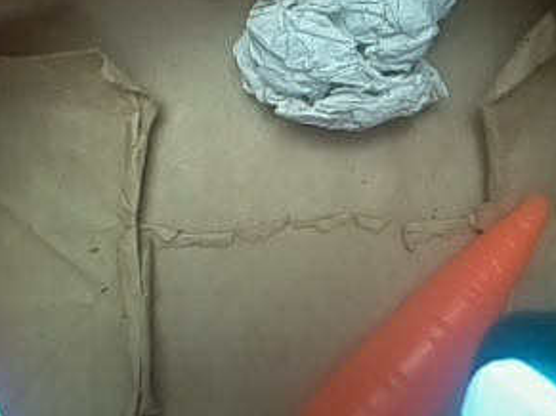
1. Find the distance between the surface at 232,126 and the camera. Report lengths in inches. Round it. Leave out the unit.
7
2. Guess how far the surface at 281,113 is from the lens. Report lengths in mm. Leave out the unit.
175
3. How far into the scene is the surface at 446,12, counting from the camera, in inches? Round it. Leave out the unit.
7
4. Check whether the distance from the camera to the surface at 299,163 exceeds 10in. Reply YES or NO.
NO
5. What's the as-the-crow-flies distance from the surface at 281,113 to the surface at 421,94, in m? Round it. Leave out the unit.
0.04
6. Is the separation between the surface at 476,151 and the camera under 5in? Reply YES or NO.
NO
